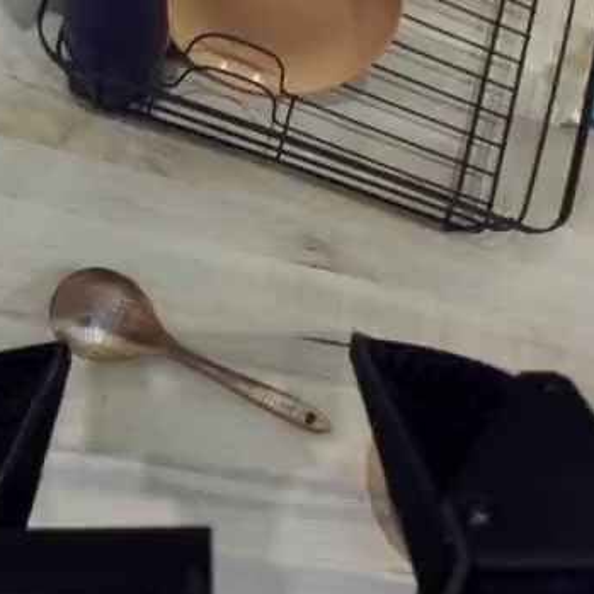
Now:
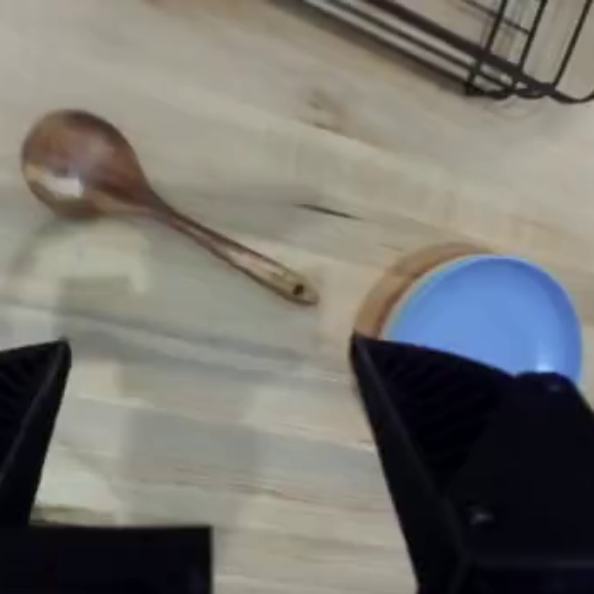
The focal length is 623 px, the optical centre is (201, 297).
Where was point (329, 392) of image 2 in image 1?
[352, 518]
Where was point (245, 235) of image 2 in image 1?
[255, 370]
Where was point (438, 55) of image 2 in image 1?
[413, 200]
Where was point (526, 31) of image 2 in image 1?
[491, 173]
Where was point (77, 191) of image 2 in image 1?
[99, 338]
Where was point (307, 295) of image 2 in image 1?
[319, 423]
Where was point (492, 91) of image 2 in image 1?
[468, 226]
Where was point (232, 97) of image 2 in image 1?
[234, 247]
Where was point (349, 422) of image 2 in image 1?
[377, 552]
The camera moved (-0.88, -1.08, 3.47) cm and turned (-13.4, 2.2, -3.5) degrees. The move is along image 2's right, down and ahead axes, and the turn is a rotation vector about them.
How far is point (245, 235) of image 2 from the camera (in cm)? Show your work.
Same point in image 1: (255, 370)
Lens distortion: small
Without the rotation = (255, 370) rotated by (13.4, -2.2, 3.5) degrees = (231, 226)
Shift in x = 231 − 245 = -14 px
Pixels from centre = 231 − 201 = 30 px
Depth = (focal length × move right − pixels from centre × move ahead) ÷ shift = (623 × (-0.88) − 30 × 3.47) ÷ (-14) = (-548.24 − 104.1) ÷ (-14) = -652.34 ÷ (-14) = 46.6 cm
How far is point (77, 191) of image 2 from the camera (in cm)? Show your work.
Same point in image 1: (99, 338)
Lens distortion: small
Without the rotation = (99, 338) rotated by (13.4, -2.2, 3.5) degrees = (75, 184)
Shift in y = 184 − 191 = -7 px, too small to triangulate
Depth by eye ≈ 41.8 cm
